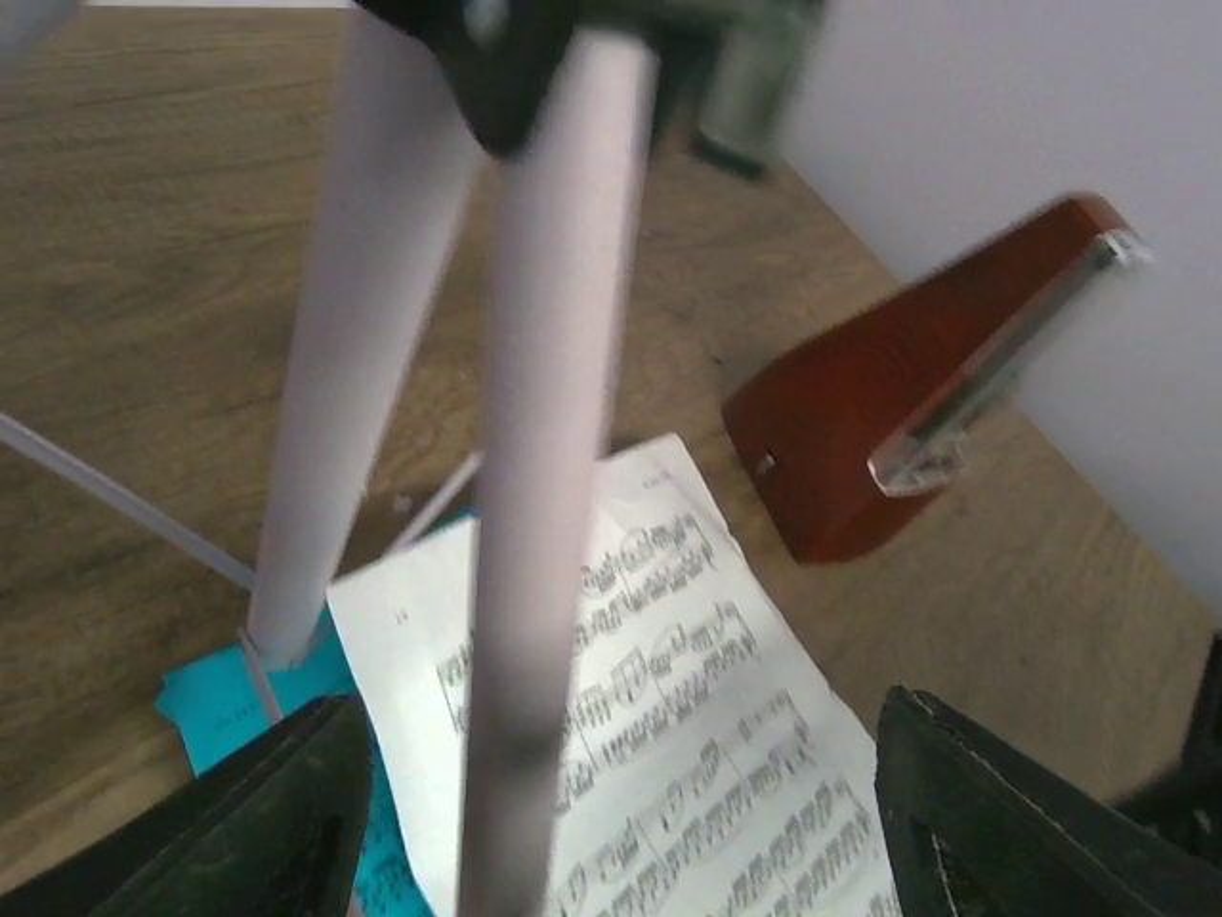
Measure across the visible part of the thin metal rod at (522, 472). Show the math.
True span: about 1.1 cm
Opposite edges: (483, 467), (592, 481)
Span in pixels = sqrt((592 - 483)^2 + (481 - 467)^2) = 110 px
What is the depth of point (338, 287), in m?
0.11
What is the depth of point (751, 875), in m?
0.30
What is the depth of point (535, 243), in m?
0.07
